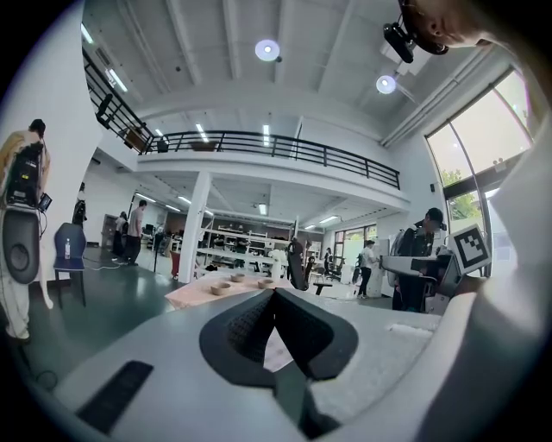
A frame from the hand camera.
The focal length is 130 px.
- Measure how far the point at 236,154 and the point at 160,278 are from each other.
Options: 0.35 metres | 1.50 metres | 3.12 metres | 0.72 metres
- 3.12 metres
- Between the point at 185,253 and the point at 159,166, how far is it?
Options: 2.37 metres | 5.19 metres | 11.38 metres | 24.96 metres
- 2.37 metres
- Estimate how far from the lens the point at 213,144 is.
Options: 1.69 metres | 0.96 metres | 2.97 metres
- 2.97 metres
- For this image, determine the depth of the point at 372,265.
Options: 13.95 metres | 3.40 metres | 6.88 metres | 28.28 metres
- 3.40 metres
